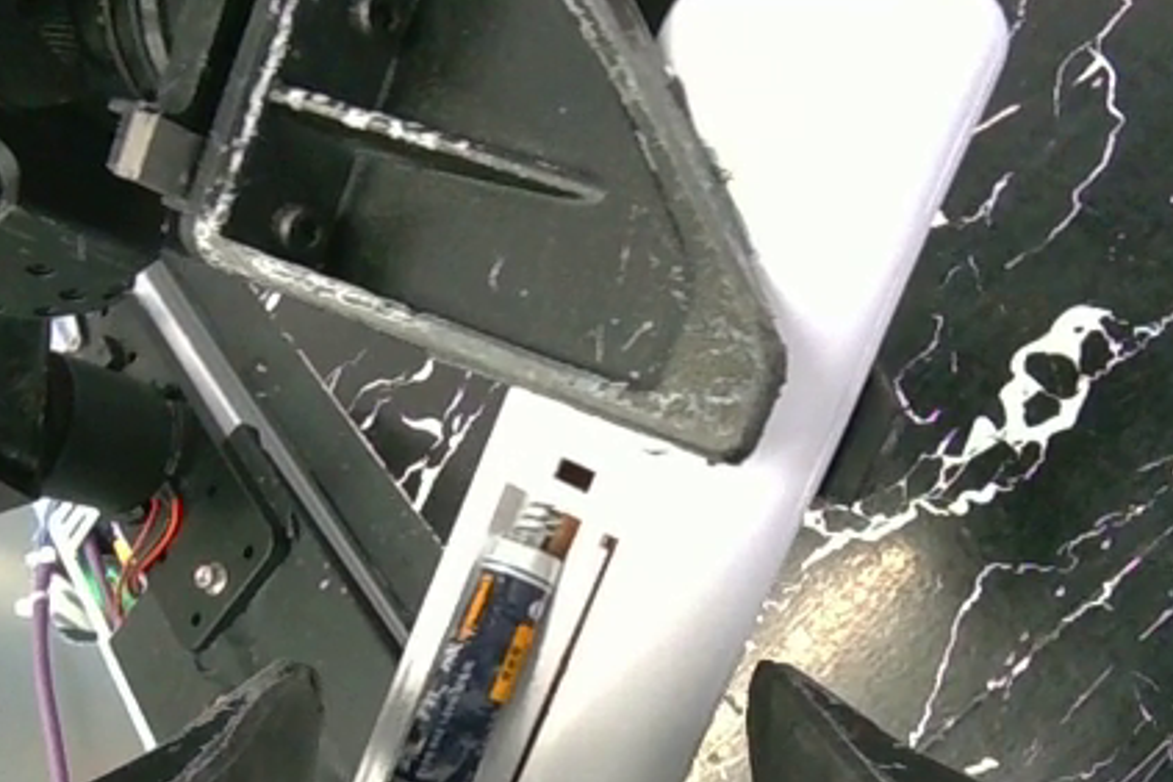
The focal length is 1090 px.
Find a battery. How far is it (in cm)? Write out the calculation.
Pixel: (492, 636)
Edge pixels: (435, 667), (511, 700)
Apparent size = sqrt((511 - 435)**2 + (700 - 667)**2) = 83 px
Real size ~ 1.1 cm
Distance from the camera = focal length * real size / apparent size = 1090 * 1.1 / 83 = 14.4 cm
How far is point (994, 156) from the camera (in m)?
0.32
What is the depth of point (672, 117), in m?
0.12
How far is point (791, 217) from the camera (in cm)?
12.2
